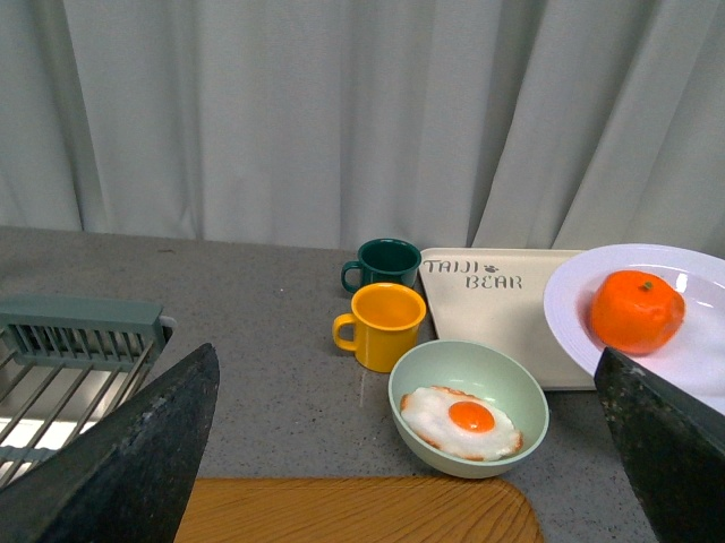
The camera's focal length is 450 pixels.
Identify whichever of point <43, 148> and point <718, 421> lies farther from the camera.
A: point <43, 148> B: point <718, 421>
A
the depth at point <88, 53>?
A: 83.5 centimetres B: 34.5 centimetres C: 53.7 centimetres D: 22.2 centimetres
C
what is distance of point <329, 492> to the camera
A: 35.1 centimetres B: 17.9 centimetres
A
